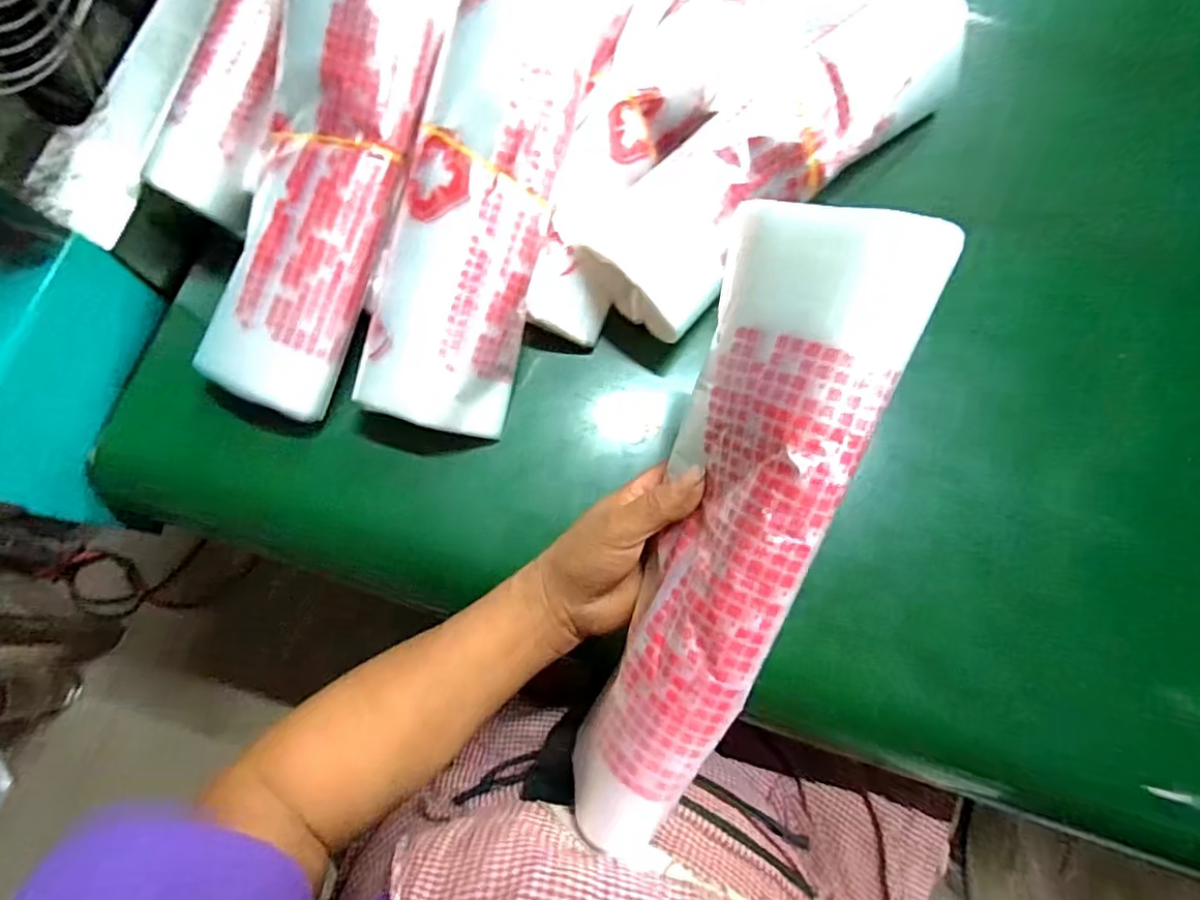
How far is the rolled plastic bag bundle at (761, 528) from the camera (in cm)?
28.3
